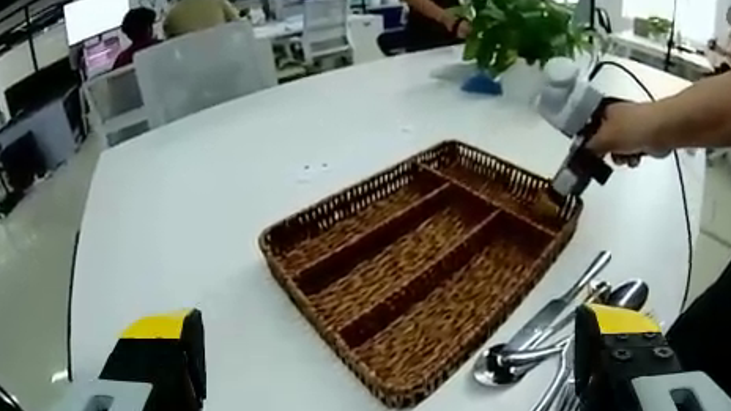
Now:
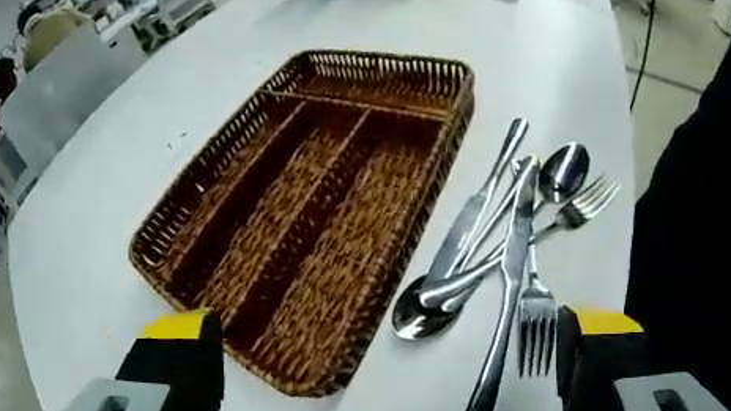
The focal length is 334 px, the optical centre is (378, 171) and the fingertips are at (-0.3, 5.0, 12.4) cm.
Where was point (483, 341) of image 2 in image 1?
[530, 403]
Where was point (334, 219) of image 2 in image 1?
[448, 282]
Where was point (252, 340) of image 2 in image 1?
[350, 348]
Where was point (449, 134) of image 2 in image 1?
[554, 247]
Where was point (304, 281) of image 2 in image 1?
[410, 318]
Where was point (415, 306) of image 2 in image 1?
[490, 363]
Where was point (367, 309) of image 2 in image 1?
[453, 354]
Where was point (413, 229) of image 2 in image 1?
[507, 309]
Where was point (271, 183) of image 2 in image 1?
[401, 236]
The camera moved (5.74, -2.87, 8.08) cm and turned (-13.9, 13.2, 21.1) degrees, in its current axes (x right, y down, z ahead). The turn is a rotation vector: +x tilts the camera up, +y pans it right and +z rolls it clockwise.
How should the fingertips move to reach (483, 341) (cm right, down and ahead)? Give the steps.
Same point in image 1: (530, 403)
Lens distortion: too large to triangulate
Depth ≈ 20.9 cm
Right of the camera ≈ 7.5 cm
Down from the camera ≈ 12.2 cm
From the fingertips = (right, down, depth) − fingertips = (7.5, 12.2, 20.9) − (-0.3, 5.0, 12.4) = (7.8, 7.2, 8.5) cm
Would closing now pinch that exact spot? no
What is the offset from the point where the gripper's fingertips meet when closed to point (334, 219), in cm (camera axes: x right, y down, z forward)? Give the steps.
Same point in image 1: (448, 282)
Lens distortion: too large to triangulate
Depth ≈ 30.0 cm
Right of the camera = (x − centre x) × depth / focal length = (334 − 378) × 30.0 / 334 = -4.0 cm
Down from the camera = (y − centre y) × depth / focal length = (219 − 171) × 30.0 / 334 = 4.3 cm
From the fingertips = (right, down, depth) − fingertips = (-4.0, 4.3, 30.0) − (-0.3, 5.0, 12.4) = (-3.7, -0.7, 17.6) cm
Would closing now pinch that exact spot? no
